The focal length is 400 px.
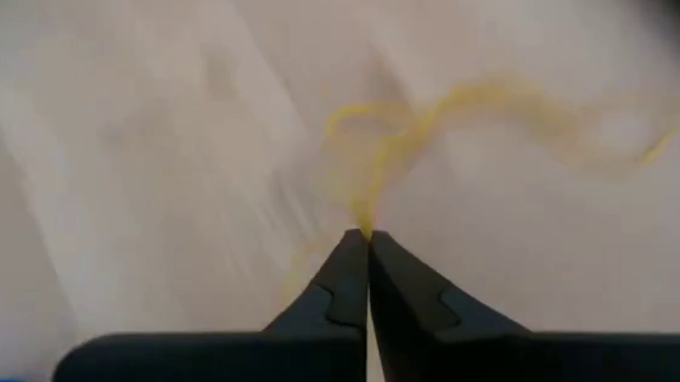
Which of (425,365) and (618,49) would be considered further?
(618,49)

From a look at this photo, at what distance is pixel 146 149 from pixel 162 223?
0.120 feet

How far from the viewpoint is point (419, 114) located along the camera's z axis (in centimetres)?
17.3

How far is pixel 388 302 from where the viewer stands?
81mm

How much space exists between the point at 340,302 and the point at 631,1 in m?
0.192

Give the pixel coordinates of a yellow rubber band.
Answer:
(427, 131)

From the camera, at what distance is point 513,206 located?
16.4 centimetres

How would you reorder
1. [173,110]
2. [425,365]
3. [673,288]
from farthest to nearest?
[173,110], [673,288], [425,365]

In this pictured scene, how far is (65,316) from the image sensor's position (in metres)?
0.175

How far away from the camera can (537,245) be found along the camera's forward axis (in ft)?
0.527

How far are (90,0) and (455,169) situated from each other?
20.3 centimetres

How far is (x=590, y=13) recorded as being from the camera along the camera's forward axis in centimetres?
17.2

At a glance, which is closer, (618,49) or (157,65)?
(618,49)

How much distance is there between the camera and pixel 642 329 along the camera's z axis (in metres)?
0.152

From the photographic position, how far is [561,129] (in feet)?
0.545

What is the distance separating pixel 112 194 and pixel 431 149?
0.147 m

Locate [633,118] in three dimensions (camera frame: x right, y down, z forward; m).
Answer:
(0.121, -0.030, 0.164)

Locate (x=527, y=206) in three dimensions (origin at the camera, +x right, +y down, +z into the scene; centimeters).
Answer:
(7.7, 0.6, 16.3)
